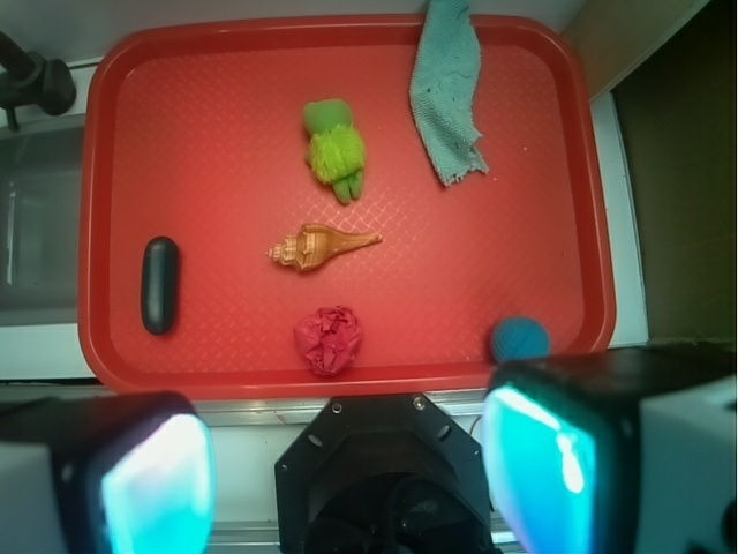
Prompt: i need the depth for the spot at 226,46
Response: Somewhere near 0.301 metres.

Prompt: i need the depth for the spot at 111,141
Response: Somewhere near 0.294 metres.

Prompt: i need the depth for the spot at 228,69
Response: Somewhere near 0.302 metres.

